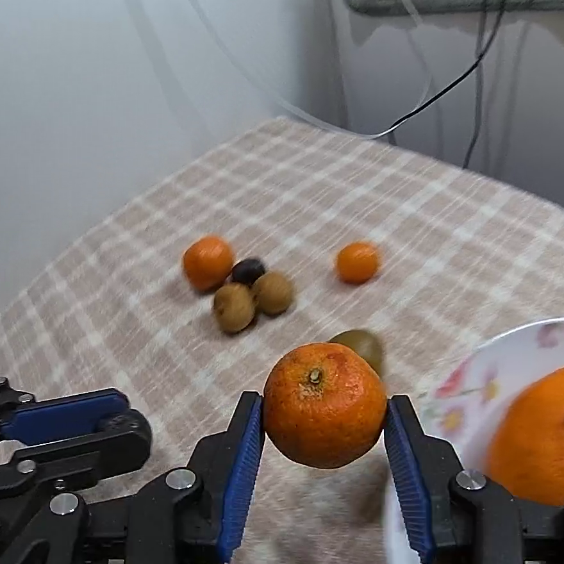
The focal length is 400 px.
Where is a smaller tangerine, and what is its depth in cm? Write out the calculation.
Location: (357, 263)
Endpoints: (334, 263), (382, 263)
Size in pixels = 382 − 334 = 48 px
True size ≈ 3.0 cm
Distance = focal length × true size / size in pixels = 400 × 3.0 / 48 = 25.0 cm
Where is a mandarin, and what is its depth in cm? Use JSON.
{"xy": [323, 404], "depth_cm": 10.5}
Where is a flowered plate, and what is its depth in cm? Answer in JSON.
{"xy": [561, 341], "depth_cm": 16.6}
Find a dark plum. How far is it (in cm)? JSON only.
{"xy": [248, 270], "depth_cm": 25.4}
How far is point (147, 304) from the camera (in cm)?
26.8
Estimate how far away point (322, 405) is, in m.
0.105
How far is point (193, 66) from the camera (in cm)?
36.6
